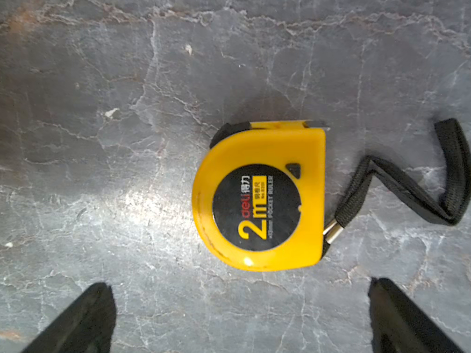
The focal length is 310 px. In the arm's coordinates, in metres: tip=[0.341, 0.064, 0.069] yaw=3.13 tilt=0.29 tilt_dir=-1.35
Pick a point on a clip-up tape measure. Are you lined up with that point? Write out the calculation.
Clip-up tape measure: at (259, 189)
Spot straight below the gripper: (246, 244)
Offset right in the image ~ 0.005 m
Offset up in the image ~ 0.023 m
Image right, in the arm's axes = (cos(yaw), sin(yaw)) = (cos(3.13), sin(3.13)) = (-1.000, 0.012)
Image up, in the arm's axes = (-sin(yaw), cos(yaw)) = (-0.012, -1.000)
Move = offset right * image right + offset up * image up = 0.005 * (-1.000, 0.012) + 0.023 * (-0.012, -1.000) = (-0.005, -0.023) m
Target = tip + move = (0.341, 0.064) + (-0.005, -0.023) = (0.336, 0.041) m
Distance to move = sqrt((-0.005)**2 + (-0.023)**2) = 0.024 m
Lined up (within 0.02 m)? 0.024 >= 0.02, so no
